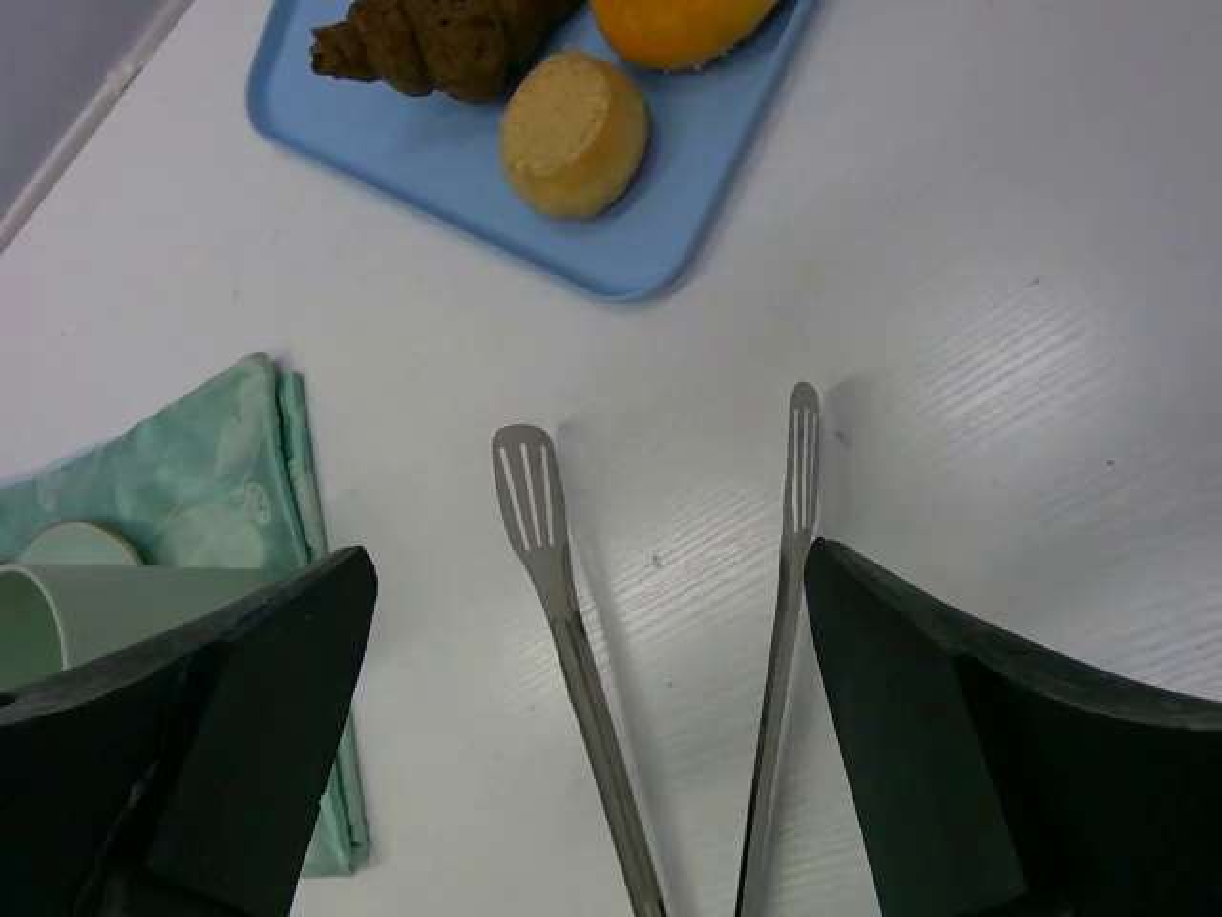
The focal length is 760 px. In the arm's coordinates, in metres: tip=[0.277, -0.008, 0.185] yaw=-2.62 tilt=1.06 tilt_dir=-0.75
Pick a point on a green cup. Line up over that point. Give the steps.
Green cup: at (65, 616)
Where the gripper would land: (799, 551)
Gap right in the image ≈ -0.253 m
Gap up in the image ≈ -0.022 m
Image right, in the arm's axes = (cos(yaw), sin(yaw)) = (cos(-2.62), sin(-2.62)) = (-0.867, -0.498)
Image up, in the arm's axes = (-sin(yaw), cos(yaw)) = (0.498, -0.867)
Move = gap right · image right + gap up · image up = -0.253 · (-0.867, -0.498) + (-0.022) · (0.498, -0.867) = (0.208, 0.145) m
Goal = tip + move = (0.277, -0.008) + (0.208, 0.145) = (0.485, 0.137) m
Length of the move = √(0.208² + 0.145²) = 0.254 m
Lined up already (within 0.02 m)? 0.254 ≥ 0.02, so no
